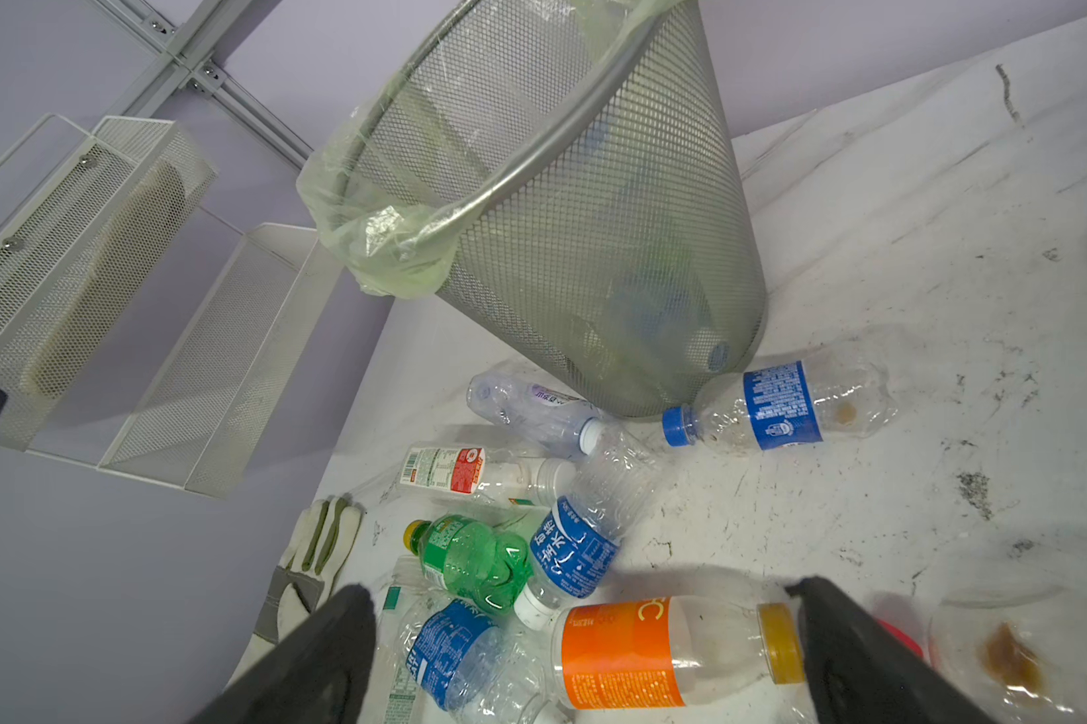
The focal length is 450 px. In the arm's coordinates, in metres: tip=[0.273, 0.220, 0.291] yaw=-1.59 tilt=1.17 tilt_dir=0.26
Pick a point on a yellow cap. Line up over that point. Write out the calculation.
Yellow cap: pixel (782, 644)
Spot straight below the gripper: (814, 656)
Gap right in the image: about -0.009 m
Gap up in the image: about 0.004 m
Image right, in the arm's axes = (cos(yaw), sin(yaw)) = (cos(-1.59), sin(-1.59)) = (-0.019, -1.000)
Image up, in the arm's axes = (-sin(yaw), cos(yaw)) = (1.000, -0.019)
Move = gap right * image right + gap up * image up = -0.009 * (-0.019, -1.000) + 0.004 * (1.000, -0.019) = (0.004, 0.009) m
New position = tip + move = (0.273, 0.220) + (0.004, 0.009) = (0.277, 0.229) m
Length of the move = sqrt(0.004^2 + 0.009^2) = 0.010 m
Lined up before the move (within 0.02 m)? 0.010 < 0.02, so yes
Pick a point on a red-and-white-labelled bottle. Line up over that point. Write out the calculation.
Red-and-white-labelled bottle: pixel (460, 472)
Spot straight below the gripper: (814, 656)
Gap right in the image: about -0.268 m
Gap up in the image: about 0.149 m
Image right, in the arm's axes = (cos(yaw), sin(yaw)) = (cos(-1.59), sin(-1.59)) = (-0.019, -1.000)
Image up, in the arm's axes = (-sin(yaw), cos(yaw)) = (1.000, -0.019)
Move = gap right * image right + gap up * image up = -0.268 * (-0.019, -1.000) + 0.149 * (1.000, -0.019) = (0.154, 0.265) m
New position = tip + move = (0.273, 0.220) + (0.154, 0.265) = (0.427, 0.485) m
Length of the move = sqrt(0.154^2 + 0.265^2) = 0.306 m
Lined up before the move (within 0.02 m)? 0.306 >= 0.02, so no
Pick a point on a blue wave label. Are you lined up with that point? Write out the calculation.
Blue wave label: pixel (578, 541)
Spot straight below the gripper: (814, 656)
Gap right in the image: about -0.136 m
Gap up in the image: about 0.071 m
Image right, in the arm's axes = (cos(yaw), sin(yaw)) = (cos(-1.59), sin(-1.59)) = (-0.019, -1.000)
Image up, in the arm's axes = (-sin(yaw), cos(yaw)) = (1.000, -0.019)
Move = gap right * image right + gap up * image up = -0.136 * (-0.019, -1.000) + 0.071 * (1.000, -0.019) = (0.074, 0.135) m
New position = tip + move = (0.273, 0.220) + (0.074, 0.135) = (0.347, 0.355) m
Length of the move = sqrt(0.074^2 + 0.135^2) = 0.154 m
Lined up (within 0.02 m)? 0.154 >= 0.02, so no
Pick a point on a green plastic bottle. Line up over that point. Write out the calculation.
Green plastic bottle: pixel (475, 558)
Spot straight below the gripper: (814, 656)
Gap right in the image: about -0.244 m
Gap up in the image: about 0.074 m
Image right, in the arm's axes = (cos(yaw), sin(yaw)) = (cos(-1.59), sin(-1.59)) = (-0.019, -1.000)
Image up, in the arm's axes = (-sin(yaw), cos(yaw)) = (1.000, -0.019)
Move = gap right * image right + gap up * image up = -0.244 * (-0.019, -1.000) + 0.074 * (1.000, -0.019) = (0.079, 0.243) m
New position = tip + move = (0.273, 0.220) + (0.079, 0.243) = (0.352, 0.463) m
Length of the move = sqrt(0.079^2 + 0.243^2) = 0.256 m
Lined up before the move (within 0.02 m)? 0.256 >= 0.02, so no
